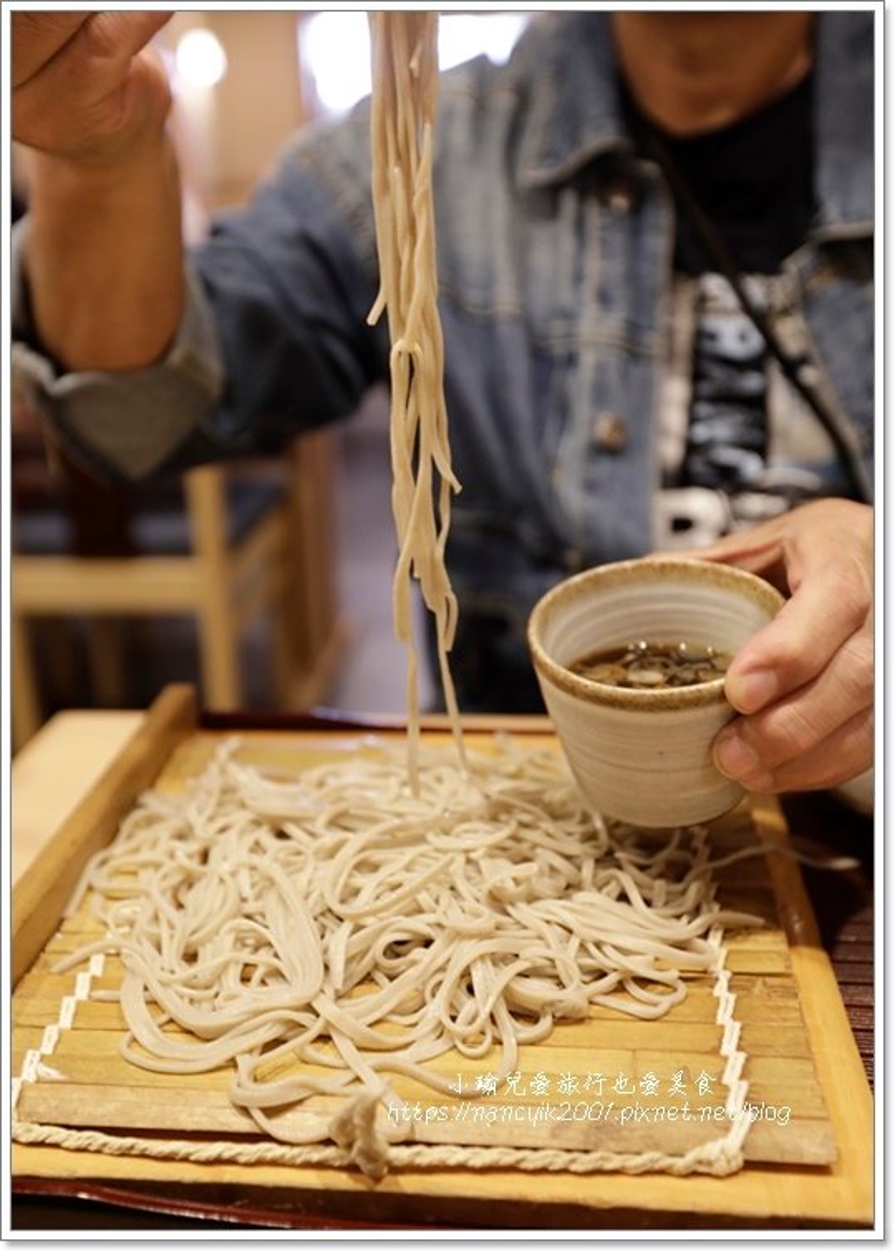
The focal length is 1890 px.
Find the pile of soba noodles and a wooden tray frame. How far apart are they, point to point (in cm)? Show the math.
Pile of soba noodles: at (391, 832), depth ~ 60.1 cm
Wooden tray frame: at (443, 1190), depth ~ 48.3 cm
Difference across the image ~ 8.0 cm
Depth difference = 60.1 - 48.3 = 11.8 cm
Total distance = sqrt(difference across the image**2 + depth difference**2) = sqrt(8.0**2 + 11.8**2) = 14.3 cm
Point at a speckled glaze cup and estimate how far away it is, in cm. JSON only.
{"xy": [645, 723], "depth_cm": 53.8}
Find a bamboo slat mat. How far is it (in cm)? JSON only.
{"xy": [544, 1091], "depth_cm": 50.9}
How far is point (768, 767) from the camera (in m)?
0.545
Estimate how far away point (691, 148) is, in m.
0.792
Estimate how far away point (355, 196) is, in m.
0.805
